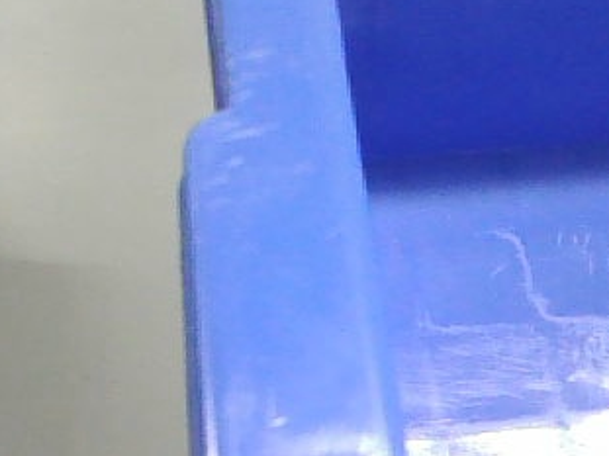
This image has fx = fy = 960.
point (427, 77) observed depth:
29.6 centimeters
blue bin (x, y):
(286, 323)
